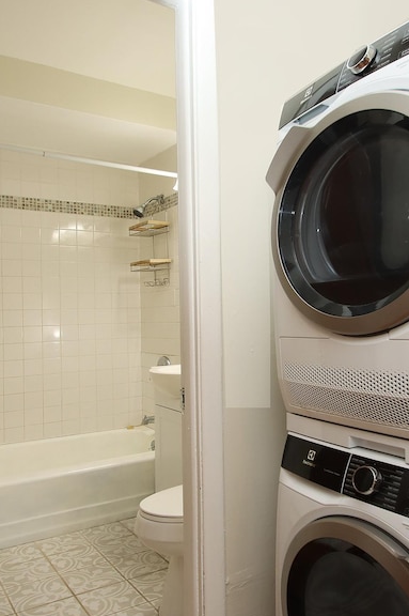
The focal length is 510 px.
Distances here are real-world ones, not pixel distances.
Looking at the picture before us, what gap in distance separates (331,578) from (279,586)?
21cm

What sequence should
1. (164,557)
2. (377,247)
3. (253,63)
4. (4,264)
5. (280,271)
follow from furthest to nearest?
(4,264)
(164,557)
(253,63)
(280,271)
(377,247)

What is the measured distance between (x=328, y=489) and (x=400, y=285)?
1.65 ft

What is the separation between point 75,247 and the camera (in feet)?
12.7

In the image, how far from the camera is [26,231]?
12.2ft

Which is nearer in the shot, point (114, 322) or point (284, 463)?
point (284, 463)

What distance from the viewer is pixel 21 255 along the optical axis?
369cm

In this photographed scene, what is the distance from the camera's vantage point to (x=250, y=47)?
1.56m

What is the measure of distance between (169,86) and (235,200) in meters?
1.75

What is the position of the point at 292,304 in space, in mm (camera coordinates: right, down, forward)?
(217, -8, 1244)

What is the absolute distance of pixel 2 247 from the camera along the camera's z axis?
3630 millimetres

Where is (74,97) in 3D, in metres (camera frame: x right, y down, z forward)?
(-0.69, -1.12, 2.82)

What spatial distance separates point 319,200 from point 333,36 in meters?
0.83

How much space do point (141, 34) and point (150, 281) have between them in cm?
189

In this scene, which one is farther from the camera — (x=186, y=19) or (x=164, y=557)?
(x=164, y=557)

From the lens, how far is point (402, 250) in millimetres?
970

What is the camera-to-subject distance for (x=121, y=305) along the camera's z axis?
4.03 metres

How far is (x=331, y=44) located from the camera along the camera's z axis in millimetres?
1683

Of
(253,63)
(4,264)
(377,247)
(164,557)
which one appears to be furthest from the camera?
(4,264)

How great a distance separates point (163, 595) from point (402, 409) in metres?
1.55

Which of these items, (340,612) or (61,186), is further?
(61,186)

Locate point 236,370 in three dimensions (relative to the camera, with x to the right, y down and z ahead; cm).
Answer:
(10, 19, 151)

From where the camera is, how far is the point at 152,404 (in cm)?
399
